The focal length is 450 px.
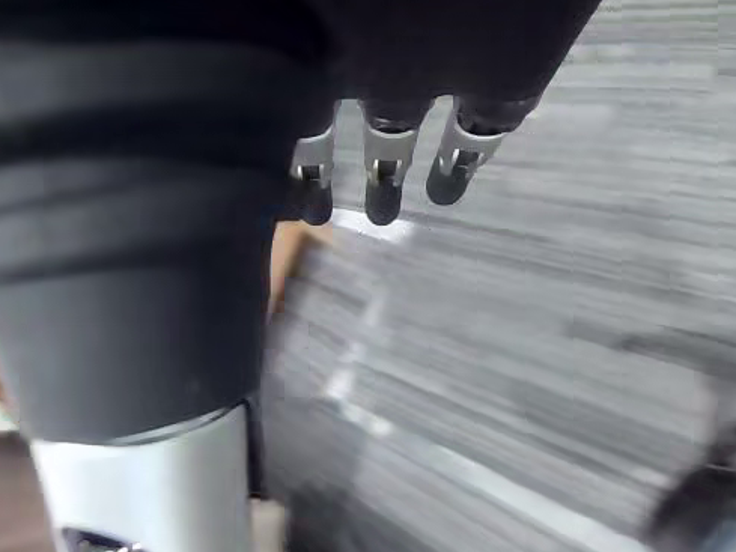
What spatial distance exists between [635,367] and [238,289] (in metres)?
0.589

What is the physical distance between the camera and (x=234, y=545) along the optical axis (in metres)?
0.065

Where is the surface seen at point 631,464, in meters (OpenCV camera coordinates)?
(0.293, 0.211, 0.522)

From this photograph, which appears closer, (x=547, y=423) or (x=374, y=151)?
(x=374, y=151)

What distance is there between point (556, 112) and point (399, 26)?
635mm

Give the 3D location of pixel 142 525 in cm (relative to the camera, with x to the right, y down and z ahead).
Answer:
(-3.0, 3.3, 5.5)

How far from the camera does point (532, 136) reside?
25.20 inches

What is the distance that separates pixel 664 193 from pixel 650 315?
0.477 ft

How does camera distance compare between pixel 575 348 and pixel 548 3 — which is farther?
pixel 575 348

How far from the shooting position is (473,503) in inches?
21.50

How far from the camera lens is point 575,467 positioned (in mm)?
532

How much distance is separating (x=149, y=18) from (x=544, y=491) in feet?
1.988

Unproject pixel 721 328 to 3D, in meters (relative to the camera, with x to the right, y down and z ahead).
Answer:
(0.384, 0.060, 0.532)

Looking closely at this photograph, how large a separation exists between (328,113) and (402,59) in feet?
0.076

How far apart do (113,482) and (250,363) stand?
0.92 inches

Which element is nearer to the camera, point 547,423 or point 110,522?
point 110,522

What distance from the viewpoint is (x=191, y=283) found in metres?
0.053

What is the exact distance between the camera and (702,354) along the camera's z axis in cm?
53.1

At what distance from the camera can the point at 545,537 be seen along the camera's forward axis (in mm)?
520

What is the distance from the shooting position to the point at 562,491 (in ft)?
1.734

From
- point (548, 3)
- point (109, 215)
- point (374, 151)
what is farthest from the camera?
point (374, 151)

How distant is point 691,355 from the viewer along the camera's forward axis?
1.750 ft

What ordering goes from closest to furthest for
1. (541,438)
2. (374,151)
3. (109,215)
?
(109,215) → (374,151) → (541,438)
